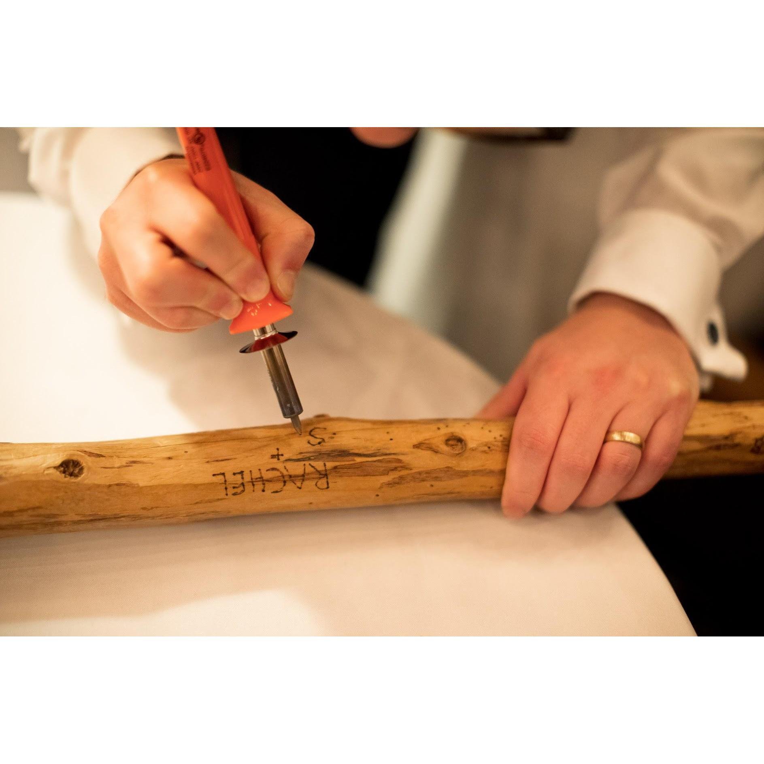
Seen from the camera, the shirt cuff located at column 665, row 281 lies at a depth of 431 millimeters.
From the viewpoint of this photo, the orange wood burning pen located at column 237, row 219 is 320 millimeters away.
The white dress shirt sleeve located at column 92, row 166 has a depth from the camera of 412 millimeters.
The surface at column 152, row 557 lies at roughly 368 millimeters from the camera.
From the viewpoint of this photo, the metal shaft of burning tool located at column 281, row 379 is 362 millimeters away.
